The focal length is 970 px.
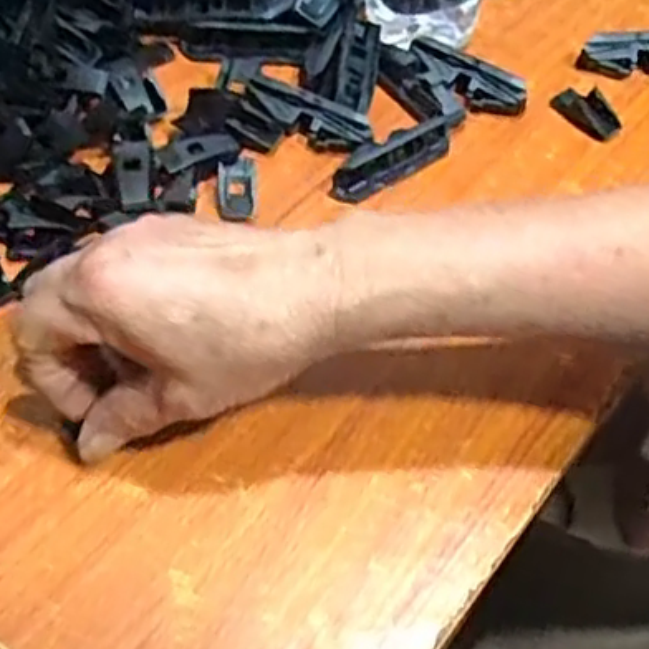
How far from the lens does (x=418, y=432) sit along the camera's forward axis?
1.363 ft

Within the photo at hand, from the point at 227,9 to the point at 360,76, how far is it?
8.9 centimetres

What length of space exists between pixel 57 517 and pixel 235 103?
23.1cm

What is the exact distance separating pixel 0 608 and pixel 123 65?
28.5 cm

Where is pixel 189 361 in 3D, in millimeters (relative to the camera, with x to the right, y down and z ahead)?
(-47, 13, 346)

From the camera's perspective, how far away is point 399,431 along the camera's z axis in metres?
0.41

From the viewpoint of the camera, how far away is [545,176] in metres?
0.51

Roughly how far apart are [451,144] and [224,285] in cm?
21.4

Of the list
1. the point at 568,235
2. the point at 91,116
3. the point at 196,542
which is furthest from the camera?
the point at 91,116

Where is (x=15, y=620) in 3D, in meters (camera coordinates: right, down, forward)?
(-0.110, 0.106, 0.368)

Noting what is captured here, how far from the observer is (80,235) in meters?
0.46

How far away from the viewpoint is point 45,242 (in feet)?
1.50

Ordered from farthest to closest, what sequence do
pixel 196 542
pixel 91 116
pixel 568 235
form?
pixel 91 116 → pixel 196 542 → pixel 568 235

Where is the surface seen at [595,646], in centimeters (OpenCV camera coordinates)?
(13.3, 15.6, 47.7)

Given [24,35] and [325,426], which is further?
[24,35]

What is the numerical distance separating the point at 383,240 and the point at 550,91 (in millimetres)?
243

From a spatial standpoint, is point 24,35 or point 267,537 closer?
point 267,537

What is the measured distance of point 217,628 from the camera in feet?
1.21

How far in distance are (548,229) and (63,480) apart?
0.21m

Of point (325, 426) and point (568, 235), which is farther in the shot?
point (325, 426)

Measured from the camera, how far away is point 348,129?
1.640 ft

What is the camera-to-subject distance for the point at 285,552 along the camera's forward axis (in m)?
0.39

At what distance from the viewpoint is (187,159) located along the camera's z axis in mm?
486
